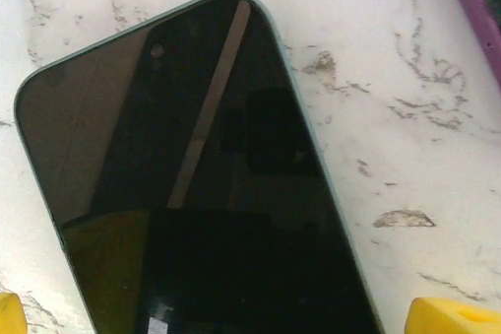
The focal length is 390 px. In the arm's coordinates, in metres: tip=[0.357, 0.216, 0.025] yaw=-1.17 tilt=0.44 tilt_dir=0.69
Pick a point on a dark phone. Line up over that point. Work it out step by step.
Dark phone: pixel (214, 194)
Spot straight below the gripper: (219, 306)
Gap right in the image ≈ -0.001 m
Gap up in the image ≈ 0.030 m
Image right, in the arm's axes = (cos(yaw), sin(yaw)) = (cos(-1.17), sin(-1.17)) = (0.390, -0.921)
Image up, in the arm's axes = (-sin(yaw), cos(yaw)) = (0.921, 0.390)
Move = gap right * image right + gap up * image up = -0.001 * (0.390, -0.921) + 0.030 * (0.921, 0.390) = (0.027, 0.013) m
Goal = tip + move = (0.357, 0.216) + (0.027, 0.013) = (0.384, 0.229) m
Length of the move = sqrt(0.027^2 + 0.013^2) = 0.030 m
Lined up to begin with (within 0.02 m)? 0.030 >= 0.02, so no
